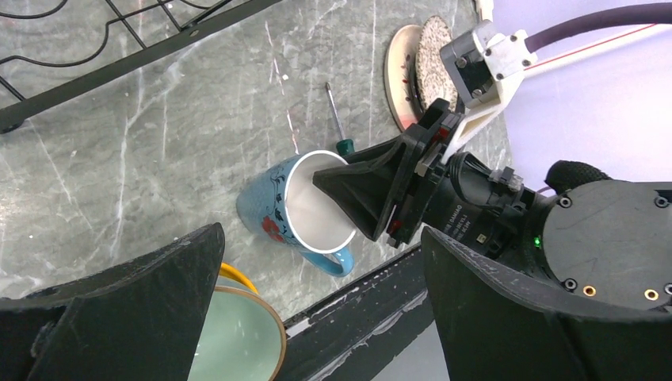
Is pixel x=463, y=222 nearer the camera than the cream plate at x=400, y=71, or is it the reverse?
Pixel x=463, y=222
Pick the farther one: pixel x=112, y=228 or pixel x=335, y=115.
Pixel x=335, y=115
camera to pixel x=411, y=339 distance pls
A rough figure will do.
49cm
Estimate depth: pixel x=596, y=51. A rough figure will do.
64cm
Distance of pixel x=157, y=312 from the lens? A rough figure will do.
9cm
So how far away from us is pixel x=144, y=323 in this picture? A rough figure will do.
9cm
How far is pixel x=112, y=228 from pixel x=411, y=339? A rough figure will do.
40cm
